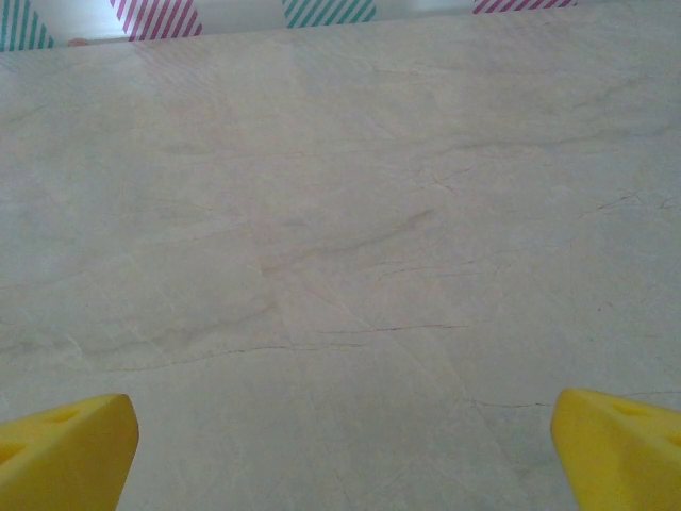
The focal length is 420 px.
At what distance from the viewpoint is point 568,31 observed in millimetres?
326

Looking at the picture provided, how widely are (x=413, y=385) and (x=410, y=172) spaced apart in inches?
5.04

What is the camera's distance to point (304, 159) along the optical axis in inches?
10.41

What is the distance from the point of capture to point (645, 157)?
0.748ft

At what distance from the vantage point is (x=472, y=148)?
25.1 centimetres

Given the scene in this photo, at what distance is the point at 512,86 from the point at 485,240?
0.144 meters

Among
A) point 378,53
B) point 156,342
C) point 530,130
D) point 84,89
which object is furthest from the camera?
point 84,89

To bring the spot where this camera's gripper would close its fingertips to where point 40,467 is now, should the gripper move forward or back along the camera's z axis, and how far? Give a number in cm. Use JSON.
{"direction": "back", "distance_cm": 2.7}

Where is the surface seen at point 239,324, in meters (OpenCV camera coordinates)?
(-0.044, 0.031, 0.193)

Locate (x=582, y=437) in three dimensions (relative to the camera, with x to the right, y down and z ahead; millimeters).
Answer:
(49, 36, 83)

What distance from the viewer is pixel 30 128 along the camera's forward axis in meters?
0.338

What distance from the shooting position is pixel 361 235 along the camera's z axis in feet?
0.713

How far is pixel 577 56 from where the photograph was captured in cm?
30.1

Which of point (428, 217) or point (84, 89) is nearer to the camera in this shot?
point (428, 217)

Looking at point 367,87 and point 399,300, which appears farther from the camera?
point 367,87

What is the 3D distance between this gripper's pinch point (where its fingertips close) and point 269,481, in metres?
0.076

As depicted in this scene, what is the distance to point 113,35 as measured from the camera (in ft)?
1.433

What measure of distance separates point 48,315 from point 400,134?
224 mm

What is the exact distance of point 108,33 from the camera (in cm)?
43.5

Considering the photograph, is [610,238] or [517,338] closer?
[517,338]

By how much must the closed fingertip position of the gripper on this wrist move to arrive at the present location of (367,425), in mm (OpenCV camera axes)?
(11, 28, 64)

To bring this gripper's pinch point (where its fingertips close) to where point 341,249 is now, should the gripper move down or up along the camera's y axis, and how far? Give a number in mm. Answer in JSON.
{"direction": "up", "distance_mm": 39}

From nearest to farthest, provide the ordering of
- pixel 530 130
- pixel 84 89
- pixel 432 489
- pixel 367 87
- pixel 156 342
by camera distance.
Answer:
pixel 432 489, pixel 156 342, pixel 530 130, pixel 367 87, pixel 84 89

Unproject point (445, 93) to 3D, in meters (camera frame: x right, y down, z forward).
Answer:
(0.077, -0.115, 0.293)

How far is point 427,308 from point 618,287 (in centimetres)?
8.3

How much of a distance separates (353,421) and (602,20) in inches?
14.43
